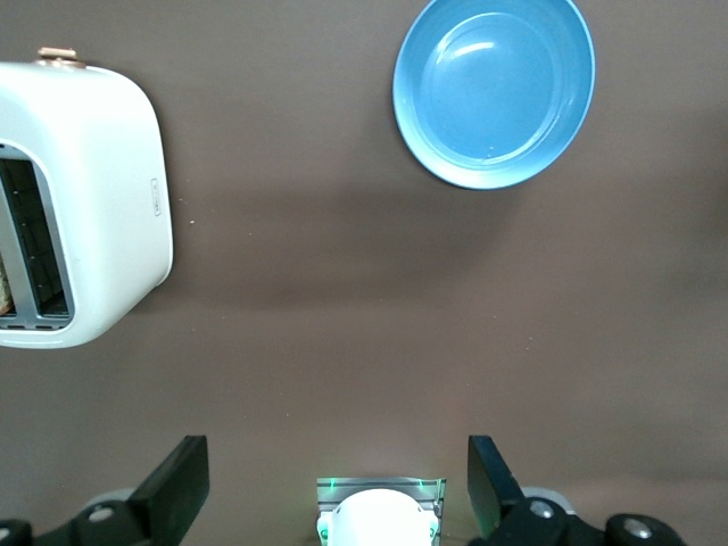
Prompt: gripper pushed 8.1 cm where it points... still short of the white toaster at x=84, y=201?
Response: Yes.

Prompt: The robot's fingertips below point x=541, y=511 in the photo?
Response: No.

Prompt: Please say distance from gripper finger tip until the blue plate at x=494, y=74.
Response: 41.0 cm.

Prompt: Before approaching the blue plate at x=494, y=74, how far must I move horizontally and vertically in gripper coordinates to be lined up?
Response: Right by 13.7 cm; up by 24.3 cm.

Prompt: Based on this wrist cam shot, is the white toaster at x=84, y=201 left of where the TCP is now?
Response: Yes.

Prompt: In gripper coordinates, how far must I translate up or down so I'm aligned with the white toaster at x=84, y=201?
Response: Up by 10.5 cm.

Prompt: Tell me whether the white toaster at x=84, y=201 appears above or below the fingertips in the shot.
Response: Above.

